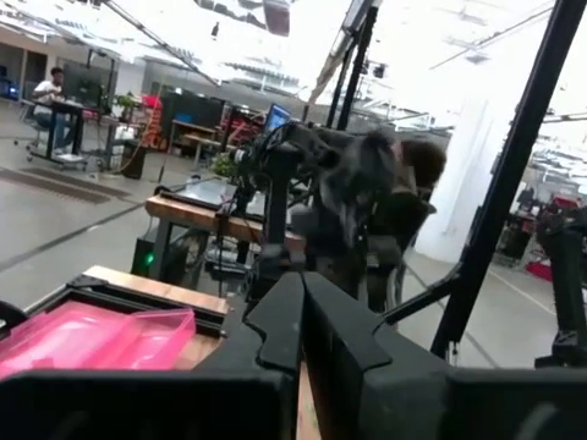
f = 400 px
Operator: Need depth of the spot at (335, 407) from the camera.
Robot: approx. 0.07 m
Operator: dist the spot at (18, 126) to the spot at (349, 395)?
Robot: approx. 7.27 m
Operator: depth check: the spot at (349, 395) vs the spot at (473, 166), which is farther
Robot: the spot at (473, 166)
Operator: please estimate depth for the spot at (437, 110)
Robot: approx. 5.16 m
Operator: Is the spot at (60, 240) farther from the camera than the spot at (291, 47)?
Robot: no
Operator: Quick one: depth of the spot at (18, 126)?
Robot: approx. 5.80 m
